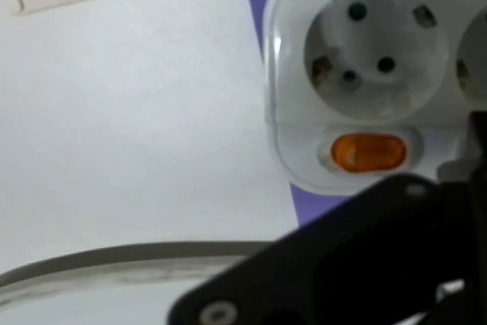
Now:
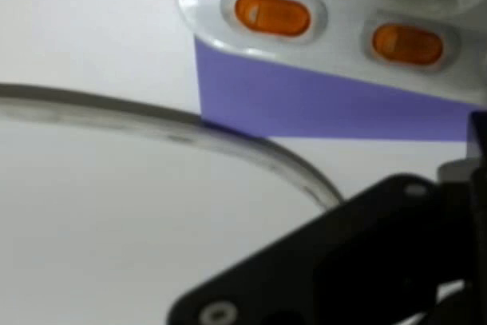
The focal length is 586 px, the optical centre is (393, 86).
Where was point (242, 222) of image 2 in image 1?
out of view
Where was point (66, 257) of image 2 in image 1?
out of view
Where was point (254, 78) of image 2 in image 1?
hidden
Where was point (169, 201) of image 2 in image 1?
out of view
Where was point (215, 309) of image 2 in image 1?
on the gripper
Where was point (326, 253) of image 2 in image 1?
on the gripper
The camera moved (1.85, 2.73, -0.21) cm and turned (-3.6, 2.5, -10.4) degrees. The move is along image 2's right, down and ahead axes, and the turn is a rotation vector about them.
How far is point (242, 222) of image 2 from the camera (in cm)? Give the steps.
Match in image 1: out of view, so can't triangulate
Estimated depth ≈ 25.1 cm
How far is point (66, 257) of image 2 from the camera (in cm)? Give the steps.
Match in image 1: out of view, so can't triangulate
Estimated depth ≈ 25.5 cm
